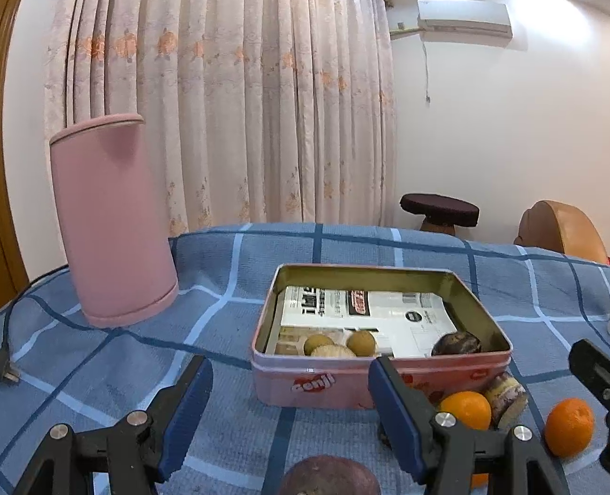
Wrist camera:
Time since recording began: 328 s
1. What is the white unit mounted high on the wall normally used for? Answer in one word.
Cooling
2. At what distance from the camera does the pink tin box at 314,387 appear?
0.175 m.
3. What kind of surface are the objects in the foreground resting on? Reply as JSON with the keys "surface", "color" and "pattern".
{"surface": "cloth", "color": "blue", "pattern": "plaid"}
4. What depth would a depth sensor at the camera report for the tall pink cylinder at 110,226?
0.244 m.
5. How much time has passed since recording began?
328 seconds have passed since recording began.
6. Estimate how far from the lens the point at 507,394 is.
0.147 m.
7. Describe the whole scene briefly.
A robot's black gripper fingers reach in from the bottom of the view toward an open pink tin holding newspaper and some round items. Orange fruits and a dark purple round item lie nearby, and a tall pink cylinder stands to the left. Behind them are a floral curtain and a pale wall.
